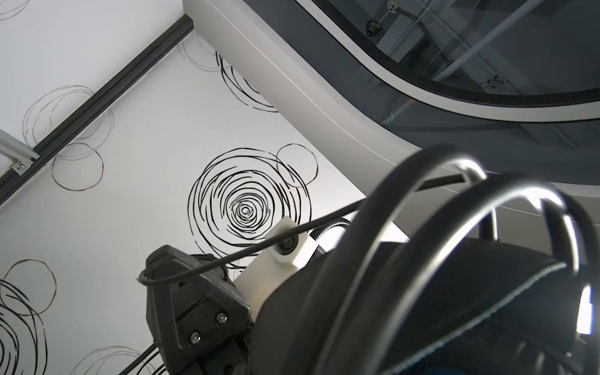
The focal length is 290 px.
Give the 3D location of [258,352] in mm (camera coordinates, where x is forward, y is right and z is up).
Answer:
(85, -13, -47)

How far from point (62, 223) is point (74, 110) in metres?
0.259

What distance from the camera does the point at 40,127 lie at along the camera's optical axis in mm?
594

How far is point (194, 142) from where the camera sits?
2.468 feet

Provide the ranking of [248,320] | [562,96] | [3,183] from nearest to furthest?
[248,320], [3,183], [562,96]

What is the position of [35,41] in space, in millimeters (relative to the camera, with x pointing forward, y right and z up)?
(477, -473, 245)

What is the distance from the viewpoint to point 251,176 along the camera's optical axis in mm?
777

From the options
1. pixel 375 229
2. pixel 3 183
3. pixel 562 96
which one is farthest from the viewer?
pixel 562 96

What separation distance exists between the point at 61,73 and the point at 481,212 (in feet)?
2.499

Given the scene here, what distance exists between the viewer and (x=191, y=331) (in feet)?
0.599

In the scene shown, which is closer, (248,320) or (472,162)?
(472,162)

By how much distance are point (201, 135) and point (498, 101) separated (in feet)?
5.085

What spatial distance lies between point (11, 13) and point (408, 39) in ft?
7.305

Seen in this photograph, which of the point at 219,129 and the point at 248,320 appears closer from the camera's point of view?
the point at 248,320

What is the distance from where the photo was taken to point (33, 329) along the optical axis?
551 millimetres

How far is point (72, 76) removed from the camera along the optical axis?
590 millimetres

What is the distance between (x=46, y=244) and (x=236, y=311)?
0.680 m

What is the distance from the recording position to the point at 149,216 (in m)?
0.677

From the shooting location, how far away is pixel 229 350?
0.196m

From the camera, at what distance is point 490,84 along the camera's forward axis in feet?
6.756

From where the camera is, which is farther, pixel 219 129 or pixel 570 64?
pixel 570 64

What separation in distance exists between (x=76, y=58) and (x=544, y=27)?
2327 mm

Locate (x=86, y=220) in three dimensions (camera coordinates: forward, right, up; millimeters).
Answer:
(633, -516, -73)
